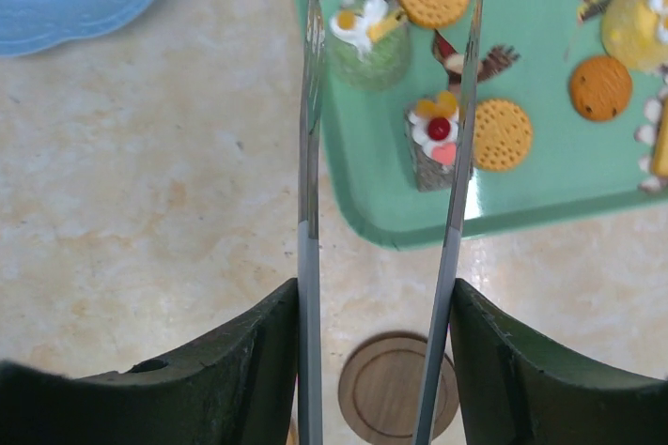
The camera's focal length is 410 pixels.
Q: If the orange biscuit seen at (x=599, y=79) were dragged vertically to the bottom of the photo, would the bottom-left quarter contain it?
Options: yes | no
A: no
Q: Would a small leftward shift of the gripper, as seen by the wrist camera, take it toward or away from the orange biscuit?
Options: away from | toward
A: away from
